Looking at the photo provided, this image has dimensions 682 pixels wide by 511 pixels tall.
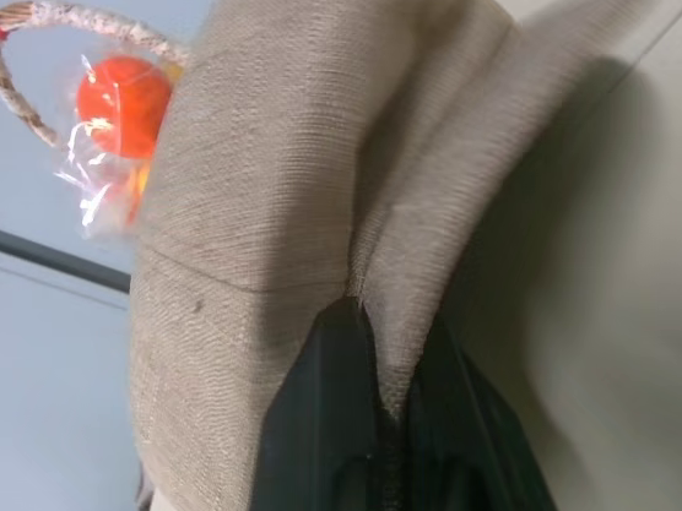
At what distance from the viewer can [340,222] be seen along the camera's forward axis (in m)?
0.10

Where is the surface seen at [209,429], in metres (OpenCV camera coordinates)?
(-0.028, 0.037, 0.101)

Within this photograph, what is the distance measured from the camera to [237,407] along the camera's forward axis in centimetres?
9.8

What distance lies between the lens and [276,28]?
103mm

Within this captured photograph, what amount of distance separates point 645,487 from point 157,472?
106 mm

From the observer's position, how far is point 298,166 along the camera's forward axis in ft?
0.31

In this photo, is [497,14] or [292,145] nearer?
[292,145]

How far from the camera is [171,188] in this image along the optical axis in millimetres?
112

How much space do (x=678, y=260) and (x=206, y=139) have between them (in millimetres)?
96

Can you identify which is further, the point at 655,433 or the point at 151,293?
the point at 151,293

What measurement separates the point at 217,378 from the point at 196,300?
0.02 m

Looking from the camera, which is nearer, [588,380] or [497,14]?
[588,380]

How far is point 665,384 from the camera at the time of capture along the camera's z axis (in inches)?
3.27

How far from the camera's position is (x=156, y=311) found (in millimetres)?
113

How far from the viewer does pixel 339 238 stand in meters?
0.10

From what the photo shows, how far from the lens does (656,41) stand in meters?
0.11

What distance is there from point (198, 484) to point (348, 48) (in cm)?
9.9

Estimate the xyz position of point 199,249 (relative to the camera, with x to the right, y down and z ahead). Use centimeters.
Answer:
(-3.1, -0.1, 10.4)

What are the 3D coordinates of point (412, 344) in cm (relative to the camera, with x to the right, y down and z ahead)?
(1.0, 1.3, 7.0)
